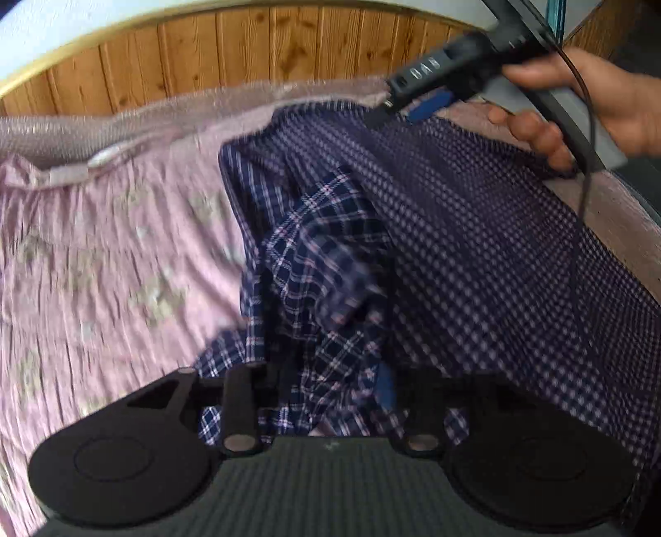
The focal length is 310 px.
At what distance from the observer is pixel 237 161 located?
1.151ft

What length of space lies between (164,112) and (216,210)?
19.6 centimetres

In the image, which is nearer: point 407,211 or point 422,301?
point 422,301

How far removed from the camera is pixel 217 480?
47mm

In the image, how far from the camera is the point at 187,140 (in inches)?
15.84

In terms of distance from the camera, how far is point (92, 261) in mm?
268

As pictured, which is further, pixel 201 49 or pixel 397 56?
pixel 397 56

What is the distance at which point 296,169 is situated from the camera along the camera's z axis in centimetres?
35.6

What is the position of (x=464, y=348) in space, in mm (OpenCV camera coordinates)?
(107, 51, 231)

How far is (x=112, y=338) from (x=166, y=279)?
0.077m

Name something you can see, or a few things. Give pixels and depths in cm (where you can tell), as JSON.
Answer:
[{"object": "wood-panelled wall", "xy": [248, 49], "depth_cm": 37.3}, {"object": "navy plaid shirt", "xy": [455, 231], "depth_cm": 30.5}, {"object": "pink bear-print quilt", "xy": [103, 248], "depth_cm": 28.1}, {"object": "black cable", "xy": [584, 186]}]

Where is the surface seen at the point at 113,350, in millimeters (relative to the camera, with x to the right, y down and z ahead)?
(-189, 56, 215)

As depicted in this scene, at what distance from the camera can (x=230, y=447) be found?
59 mm

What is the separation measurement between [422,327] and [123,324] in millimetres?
258

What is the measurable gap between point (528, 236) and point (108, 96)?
0.605 m

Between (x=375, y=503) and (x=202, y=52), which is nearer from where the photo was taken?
(x=375, y=503)

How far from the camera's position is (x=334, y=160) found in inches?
14.59

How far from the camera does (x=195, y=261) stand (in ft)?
0.913
